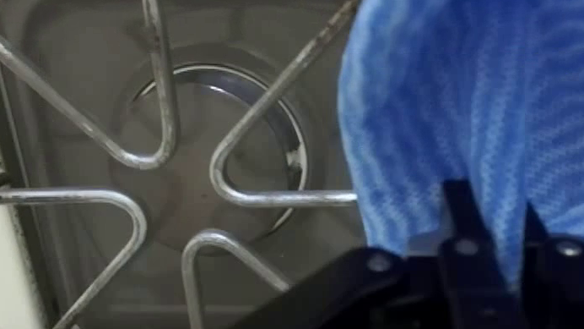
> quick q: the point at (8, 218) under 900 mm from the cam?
yes
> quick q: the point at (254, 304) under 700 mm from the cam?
yes
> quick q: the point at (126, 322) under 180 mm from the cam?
no
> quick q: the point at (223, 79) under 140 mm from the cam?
no
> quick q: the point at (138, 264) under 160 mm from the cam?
no
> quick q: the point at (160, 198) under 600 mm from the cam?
yes
